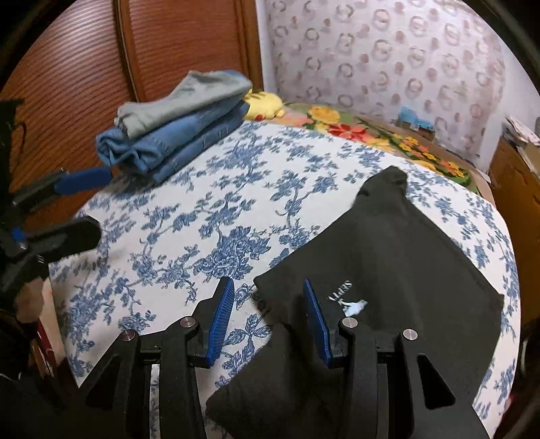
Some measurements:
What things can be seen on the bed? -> A dark garment, a stack of folded cloths, a small yellow object and a colourful flowered cloth
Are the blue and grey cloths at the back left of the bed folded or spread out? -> Folded and stacked
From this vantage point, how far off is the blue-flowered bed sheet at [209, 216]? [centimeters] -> 20.3 centimeters
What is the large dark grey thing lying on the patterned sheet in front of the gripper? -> It is a dark grey piece of clothing.
